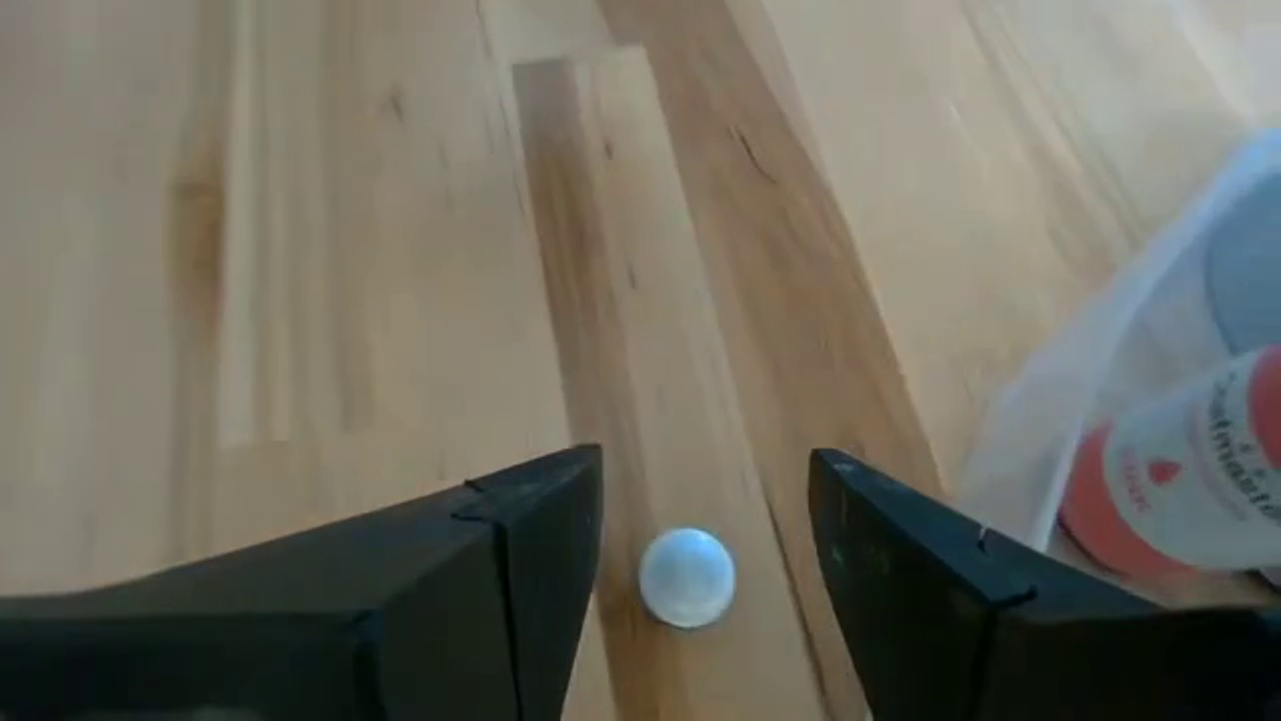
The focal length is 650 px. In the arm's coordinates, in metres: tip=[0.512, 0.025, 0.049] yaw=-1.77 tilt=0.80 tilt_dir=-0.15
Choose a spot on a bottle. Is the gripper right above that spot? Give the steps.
Bottle: at (1171, 499)
Going straight down, the gripper lands at: (707, 526)
Gap right in the picture ≈ 0.086 m
Gap up in the picture ≈ -0.001 m
Picture right, in the arm's axes = (cos(yaw), sin(yaw)) = (cos(-1.77), sin(-1.77)) = (-0.198, -0.980)
Picture up, in the arm's axes = (-sin(yaw), cos(yaw)) = (0.980, -0.198)
Move = gap right × picture right + gap up × picture up = 0.086 × (-0.198, -0.980) + (-0.001) × (0.980, -0.198) = (-0.018, -0.084) m
New position = tip + move = (0.512, 0.025) + (-0.018, -0.084) = (0.494, -0.059) m
Length of the move = √((-0.018)² + (-0.084)²) = 0.086 m
Lined up (within 0.02 m)? 0.086 ≥ 0.02, so no
